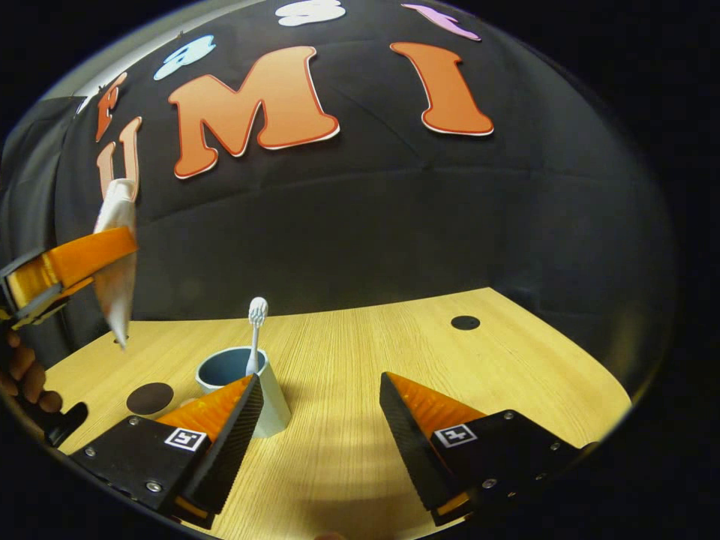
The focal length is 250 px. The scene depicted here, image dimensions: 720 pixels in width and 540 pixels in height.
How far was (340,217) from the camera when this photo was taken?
1.361ft

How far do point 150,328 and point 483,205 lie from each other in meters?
0.867

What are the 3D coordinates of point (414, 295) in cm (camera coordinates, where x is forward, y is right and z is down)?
(48.9, 11.3, 5.9)

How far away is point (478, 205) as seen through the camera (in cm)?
40.3

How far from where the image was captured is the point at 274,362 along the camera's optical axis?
1.057ft

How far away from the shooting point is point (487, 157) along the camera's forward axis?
1.182 ft

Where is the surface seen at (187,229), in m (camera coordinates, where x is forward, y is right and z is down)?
(0.412, -0.359, -0.102)

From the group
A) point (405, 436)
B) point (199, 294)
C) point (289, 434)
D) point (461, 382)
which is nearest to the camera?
point (405, 436)

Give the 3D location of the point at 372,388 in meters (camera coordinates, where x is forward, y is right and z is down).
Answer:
(0.247, 0.020, 0.153)

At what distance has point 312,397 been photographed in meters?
0.240

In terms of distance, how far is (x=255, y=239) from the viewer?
428 mm

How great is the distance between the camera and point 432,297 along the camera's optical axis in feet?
1.620

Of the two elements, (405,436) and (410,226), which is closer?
(405,436)

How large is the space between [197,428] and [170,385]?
300 millimetres

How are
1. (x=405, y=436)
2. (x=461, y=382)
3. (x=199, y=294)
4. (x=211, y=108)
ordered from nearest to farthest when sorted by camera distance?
(x=405, y=436) < (x=461, y=382) < (x=211, y=108) < (x=199, y=294)

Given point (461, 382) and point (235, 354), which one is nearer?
point (235, 354)

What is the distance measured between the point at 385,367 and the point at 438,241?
0.274 meters

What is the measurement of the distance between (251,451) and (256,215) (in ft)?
1.368

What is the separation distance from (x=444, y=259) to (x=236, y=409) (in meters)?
0.440

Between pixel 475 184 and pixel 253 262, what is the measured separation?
0.464 m

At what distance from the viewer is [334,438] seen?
0.175 m

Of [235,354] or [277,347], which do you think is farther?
[277,347]

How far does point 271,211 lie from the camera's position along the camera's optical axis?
1.330 feet
